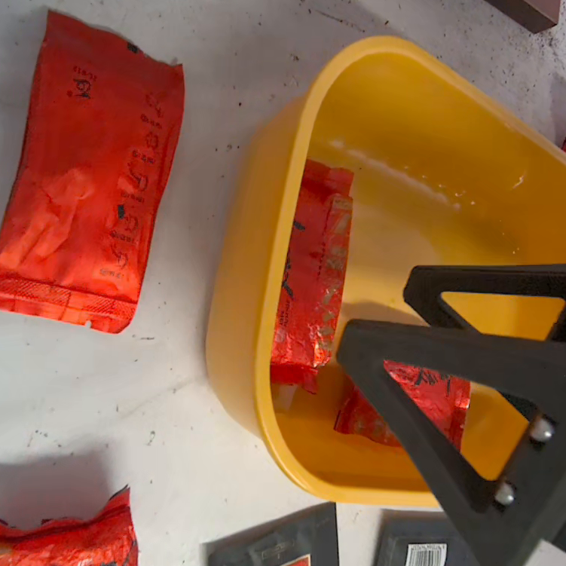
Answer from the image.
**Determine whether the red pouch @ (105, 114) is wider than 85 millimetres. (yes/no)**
No.

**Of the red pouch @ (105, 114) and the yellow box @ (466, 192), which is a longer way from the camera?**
The yellow box.

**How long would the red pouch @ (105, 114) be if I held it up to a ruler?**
0.103 metres.

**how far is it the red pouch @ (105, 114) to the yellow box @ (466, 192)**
0.209 metres.

